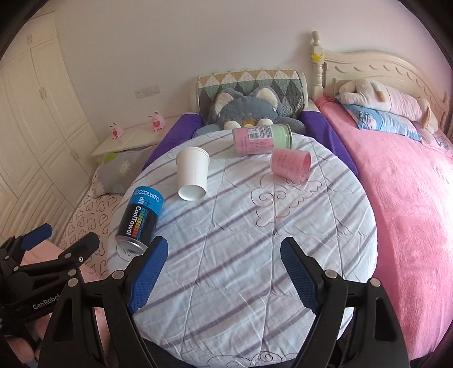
(1) Would a gripper moving from the white paper cup @ (192, 160) to the small pink cup @ (290, 164) need to go leftward in the frame?
Solution: No.
(2) Using a camera frame where z increases straight out from the lens, is the z value of the grey plush toy @ (233, 110) smaller than that of the white paper cup @ (192, 160)?
Solution: No.
(3) Suppose something hits the white paper cup @ (192, 160) on the side next to the small pink cup @ (290, 164). Does the white paper cup @ (192, 160) move right or left in the image?
Solution: Left.
(4) Under the rule 'ignore the white paper cup @ (192, 160) unless it is the nearer of it and the grey plush toy @ (233, 110) to the lens', is the white paper cup @ (192, 160) ignored?
Solution: No.
